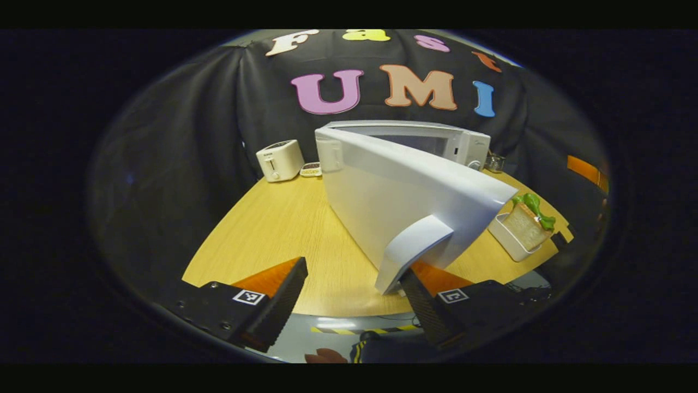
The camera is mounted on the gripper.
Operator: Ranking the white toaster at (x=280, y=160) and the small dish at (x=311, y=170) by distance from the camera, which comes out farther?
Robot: the small dish
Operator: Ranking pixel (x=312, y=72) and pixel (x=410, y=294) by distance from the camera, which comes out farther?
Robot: pixel (x=312, y=72)
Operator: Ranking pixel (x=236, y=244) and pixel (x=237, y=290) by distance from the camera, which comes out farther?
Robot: pixel (x=236, y=244)
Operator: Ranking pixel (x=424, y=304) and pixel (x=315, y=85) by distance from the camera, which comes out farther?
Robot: pixel (x=315, y=85)
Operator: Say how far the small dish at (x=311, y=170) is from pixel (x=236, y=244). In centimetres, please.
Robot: 41.5cm
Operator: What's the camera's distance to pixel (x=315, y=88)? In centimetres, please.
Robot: 56.2cm
